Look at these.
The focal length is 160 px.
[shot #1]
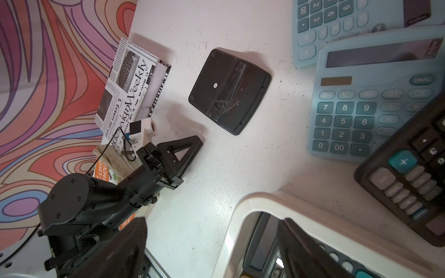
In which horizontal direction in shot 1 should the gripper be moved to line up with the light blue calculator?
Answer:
right
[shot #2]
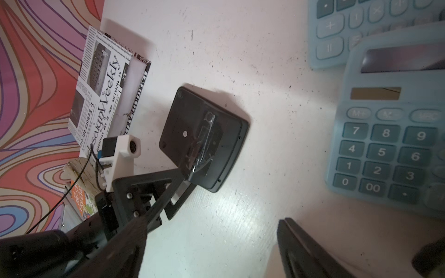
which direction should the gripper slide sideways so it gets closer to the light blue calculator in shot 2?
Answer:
right
